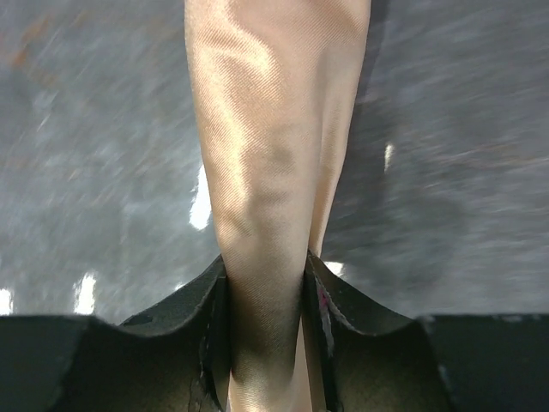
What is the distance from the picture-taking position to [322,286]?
0.097 metres

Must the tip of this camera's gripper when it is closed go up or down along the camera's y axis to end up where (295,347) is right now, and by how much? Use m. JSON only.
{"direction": "down", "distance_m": 0.031}

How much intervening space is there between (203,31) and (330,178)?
68 mm

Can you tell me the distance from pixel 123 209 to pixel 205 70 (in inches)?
3.60

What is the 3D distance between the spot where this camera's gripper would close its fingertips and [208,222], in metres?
0.032

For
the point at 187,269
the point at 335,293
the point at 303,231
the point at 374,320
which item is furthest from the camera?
the point at 187,269

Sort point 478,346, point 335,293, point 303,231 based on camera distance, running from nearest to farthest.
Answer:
1. point 478,346
2. point 335,293
3. point 303,231

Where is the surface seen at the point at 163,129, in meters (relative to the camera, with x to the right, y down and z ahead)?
(-0.047, -0.034, 0.145)

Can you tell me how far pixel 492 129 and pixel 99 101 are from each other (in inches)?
6.27

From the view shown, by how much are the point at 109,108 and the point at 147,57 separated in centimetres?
2.9

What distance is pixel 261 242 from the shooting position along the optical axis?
0.350 feet

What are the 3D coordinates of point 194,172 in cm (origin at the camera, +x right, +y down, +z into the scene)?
(-3.5, -1.5, 14.9)

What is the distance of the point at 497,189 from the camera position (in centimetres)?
12.7

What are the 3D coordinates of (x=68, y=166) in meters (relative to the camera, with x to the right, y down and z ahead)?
(-0.099, -0.020, 0.161)

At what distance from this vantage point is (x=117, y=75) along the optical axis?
0.140m

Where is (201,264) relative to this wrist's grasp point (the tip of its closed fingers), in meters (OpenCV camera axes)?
(-0.034, 0.008, 0.018)

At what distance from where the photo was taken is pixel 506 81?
0.114m

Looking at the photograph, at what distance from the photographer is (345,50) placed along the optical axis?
110mm

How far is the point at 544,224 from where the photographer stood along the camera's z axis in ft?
0.420

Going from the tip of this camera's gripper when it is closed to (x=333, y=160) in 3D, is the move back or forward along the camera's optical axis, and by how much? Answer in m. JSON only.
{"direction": "back", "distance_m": 0.020}

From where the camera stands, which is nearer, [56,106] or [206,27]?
[206,27]

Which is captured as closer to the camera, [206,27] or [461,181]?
[206,27]

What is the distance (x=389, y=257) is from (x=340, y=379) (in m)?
0.089

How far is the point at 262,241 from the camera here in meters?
0.107

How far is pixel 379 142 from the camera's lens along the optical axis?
129 mm

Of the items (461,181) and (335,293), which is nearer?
(335,293)

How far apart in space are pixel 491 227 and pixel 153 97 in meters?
0.148
